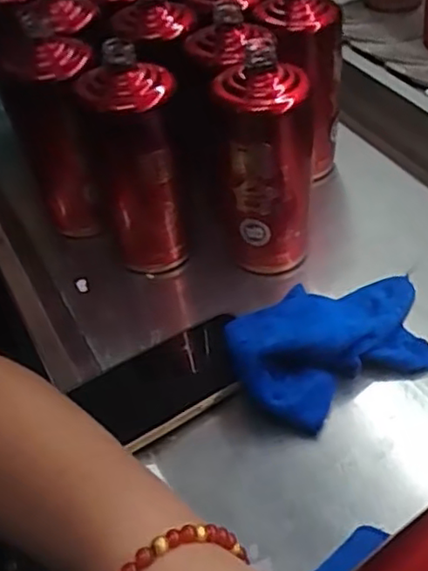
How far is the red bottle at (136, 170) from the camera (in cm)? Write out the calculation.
Edge pixels: (111, 37), (172, 270)
Physical span ≈ 20.8 cm
Span in the image = √((172 - 111)² + (270 - 37)²) = 241 px
Focal length ≈ 670 px
Depth = focal length × physical span / span in the image = 670 × 20.8 / 241 = 57.8 cm
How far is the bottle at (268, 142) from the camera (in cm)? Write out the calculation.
Edge pixels: (256, 39), (278, 275)
Physical span ≈ 20.7 cm
Span in the image = √((278 - 256)² + (275 - 39)²) = 237 px
Depth = focal length × physical span / span in the image = 670 × 20.7 / 237 = 58.5 cm
